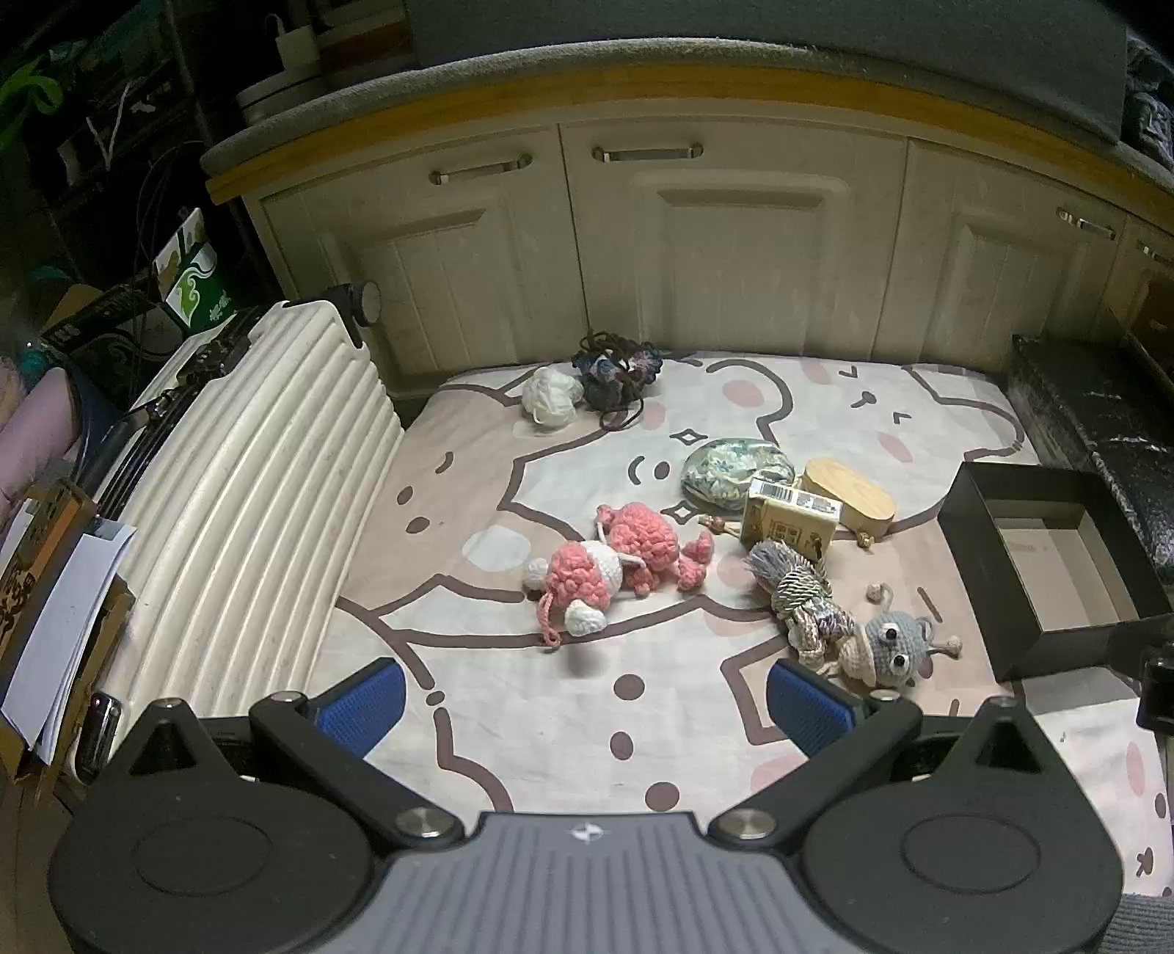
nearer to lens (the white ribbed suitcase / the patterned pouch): white ribbed suitcase
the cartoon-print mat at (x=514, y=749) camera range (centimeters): 35
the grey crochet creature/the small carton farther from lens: small carton
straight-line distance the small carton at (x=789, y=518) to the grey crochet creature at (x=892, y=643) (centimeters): 13
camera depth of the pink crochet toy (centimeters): 41
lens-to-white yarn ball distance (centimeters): 54
